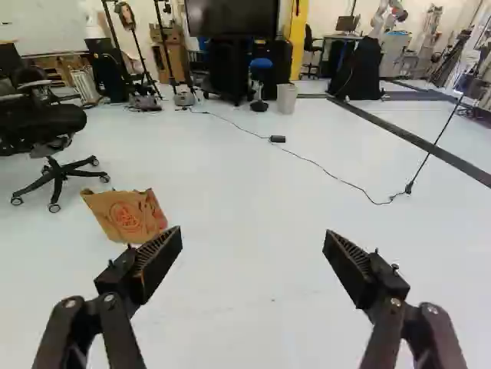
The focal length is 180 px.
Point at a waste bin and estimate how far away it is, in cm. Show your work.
Pixel: (288, 99)
Edge pixels: (276, 98), (295, 98)
Size in pixels = 295 - 276 = 19 px
True size ≈ 29.0 cm
Distance = focal length * true size / size in pixels = 180 * 29.0 / 19 = 274.7 cm
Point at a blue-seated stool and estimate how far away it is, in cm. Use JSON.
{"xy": [261, 63], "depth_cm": 238.4}
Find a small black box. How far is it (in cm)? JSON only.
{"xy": [278, 138], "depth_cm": 213.0}
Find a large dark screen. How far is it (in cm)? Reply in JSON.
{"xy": [232, 17], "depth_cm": 249.9}
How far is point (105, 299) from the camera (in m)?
0.100
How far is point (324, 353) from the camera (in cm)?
74.9
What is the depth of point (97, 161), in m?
1.755
